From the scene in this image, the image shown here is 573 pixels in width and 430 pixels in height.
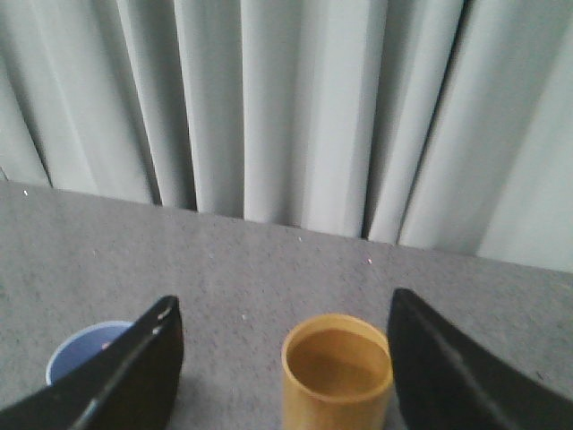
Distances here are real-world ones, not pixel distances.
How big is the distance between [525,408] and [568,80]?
553mm

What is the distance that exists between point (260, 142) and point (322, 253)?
7.12 inches

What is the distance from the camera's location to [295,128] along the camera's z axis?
632mm

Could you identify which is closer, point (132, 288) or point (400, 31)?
point (400, 31)

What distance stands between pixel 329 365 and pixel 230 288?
0.236 metres

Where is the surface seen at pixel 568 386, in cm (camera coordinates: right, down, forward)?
(28.9, 18.4, 44.9)

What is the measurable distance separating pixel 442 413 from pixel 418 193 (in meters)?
0.547

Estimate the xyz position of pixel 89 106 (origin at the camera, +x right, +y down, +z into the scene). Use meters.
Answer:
(-0.290, -0.146, 0.662)

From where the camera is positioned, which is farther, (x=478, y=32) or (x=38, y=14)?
(x=38, y=14)

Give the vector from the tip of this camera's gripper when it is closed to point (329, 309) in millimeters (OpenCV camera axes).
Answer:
(52, 95, 419)

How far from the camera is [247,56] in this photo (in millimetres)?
552

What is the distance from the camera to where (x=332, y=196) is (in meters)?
0.645

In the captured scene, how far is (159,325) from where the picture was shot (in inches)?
3.72

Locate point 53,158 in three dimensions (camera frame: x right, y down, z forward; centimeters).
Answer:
(-39.3, -7.9, 76.0)

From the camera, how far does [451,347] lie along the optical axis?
3.30 inches

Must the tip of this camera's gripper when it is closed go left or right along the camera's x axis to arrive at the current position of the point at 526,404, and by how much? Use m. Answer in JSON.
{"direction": "right", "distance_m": 0.033}

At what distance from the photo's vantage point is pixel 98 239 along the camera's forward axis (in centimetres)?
65.3

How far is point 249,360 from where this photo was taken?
47.3 centimetres

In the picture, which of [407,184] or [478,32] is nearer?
[478,32]

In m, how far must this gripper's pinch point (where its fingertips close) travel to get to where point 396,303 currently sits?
0.027

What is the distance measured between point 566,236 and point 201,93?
1.712 feet

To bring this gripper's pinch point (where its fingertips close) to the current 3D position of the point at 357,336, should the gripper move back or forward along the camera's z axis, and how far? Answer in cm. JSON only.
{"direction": "forward", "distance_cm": 22.7}

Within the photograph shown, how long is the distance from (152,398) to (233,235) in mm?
578

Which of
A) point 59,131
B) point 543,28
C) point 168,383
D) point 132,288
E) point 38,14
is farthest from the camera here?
point 59,131

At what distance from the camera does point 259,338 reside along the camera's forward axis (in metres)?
0.498

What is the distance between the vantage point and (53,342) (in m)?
0.493

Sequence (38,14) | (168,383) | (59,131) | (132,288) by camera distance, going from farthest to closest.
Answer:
(59,131)
(38,14)
(132,288)
(168,383)
